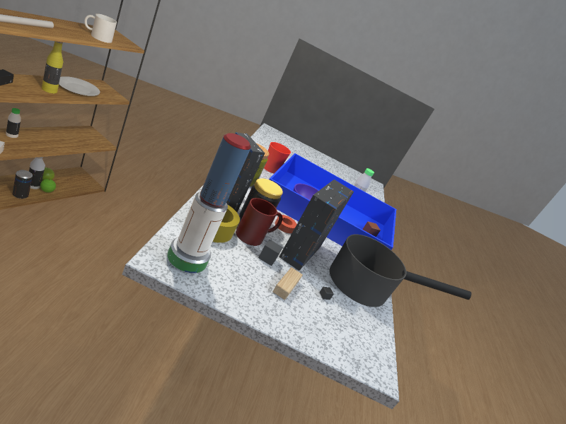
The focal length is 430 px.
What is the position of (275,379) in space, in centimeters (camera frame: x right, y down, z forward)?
(-3.1, 69.9, 180.0)

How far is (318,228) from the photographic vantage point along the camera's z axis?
99.9 cm

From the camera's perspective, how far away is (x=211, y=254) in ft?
3.146

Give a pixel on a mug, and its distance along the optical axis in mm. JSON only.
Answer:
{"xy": [257, 222], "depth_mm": 1021}

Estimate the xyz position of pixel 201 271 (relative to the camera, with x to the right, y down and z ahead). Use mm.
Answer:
(-166, 121, 888)

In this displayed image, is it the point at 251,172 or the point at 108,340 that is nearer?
the point at 251,172

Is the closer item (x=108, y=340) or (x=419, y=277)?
(x=419, y=277)

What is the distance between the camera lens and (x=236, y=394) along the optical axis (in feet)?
5.443

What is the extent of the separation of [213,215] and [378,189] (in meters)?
1.133

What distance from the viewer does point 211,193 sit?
800mm

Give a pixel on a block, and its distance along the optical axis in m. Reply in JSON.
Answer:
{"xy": [287, 283], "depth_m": 0.950}

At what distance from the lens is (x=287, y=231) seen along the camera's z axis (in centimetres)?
117.6

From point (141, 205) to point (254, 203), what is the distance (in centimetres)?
151.4

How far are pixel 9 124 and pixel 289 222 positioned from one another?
4.726 feet

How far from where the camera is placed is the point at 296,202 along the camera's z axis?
1242 mm

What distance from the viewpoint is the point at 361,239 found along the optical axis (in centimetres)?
115.1

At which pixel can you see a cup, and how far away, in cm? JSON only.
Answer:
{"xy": [276, 157], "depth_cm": 143.1}

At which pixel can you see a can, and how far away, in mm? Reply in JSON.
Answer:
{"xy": [200, 227], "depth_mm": 827}

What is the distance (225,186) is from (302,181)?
74.8 centimetres

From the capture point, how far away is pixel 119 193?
239.9cm
